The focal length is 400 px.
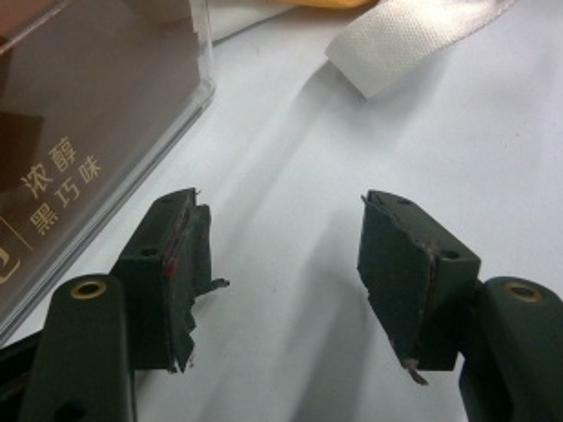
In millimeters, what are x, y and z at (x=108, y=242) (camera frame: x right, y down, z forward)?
(-53, 10, 117)

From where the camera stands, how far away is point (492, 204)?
0.134 meters

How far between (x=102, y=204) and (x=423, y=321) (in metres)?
0.092

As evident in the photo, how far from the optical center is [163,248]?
6.9 cm

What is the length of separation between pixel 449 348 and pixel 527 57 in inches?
6.06

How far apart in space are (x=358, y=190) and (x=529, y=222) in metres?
0.053

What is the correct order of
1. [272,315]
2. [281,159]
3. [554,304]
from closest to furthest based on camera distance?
[554,304], [272,315], [281,159]

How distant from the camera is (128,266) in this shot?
6.6 cm

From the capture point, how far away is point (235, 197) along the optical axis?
129 millimetres

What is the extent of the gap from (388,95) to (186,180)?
86 millimetres

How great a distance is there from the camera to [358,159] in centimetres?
14.1

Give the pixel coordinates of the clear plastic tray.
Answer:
(130, 128)

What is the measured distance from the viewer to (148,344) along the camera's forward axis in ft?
0.223

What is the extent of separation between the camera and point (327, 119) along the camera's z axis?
0.150 m

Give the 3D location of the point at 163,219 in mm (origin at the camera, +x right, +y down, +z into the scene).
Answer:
(-24, 2, 80)

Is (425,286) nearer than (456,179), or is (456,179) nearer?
(425,286)

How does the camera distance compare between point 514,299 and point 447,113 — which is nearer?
point 514,299

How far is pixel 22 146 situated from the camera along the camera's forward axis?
0.081 metres
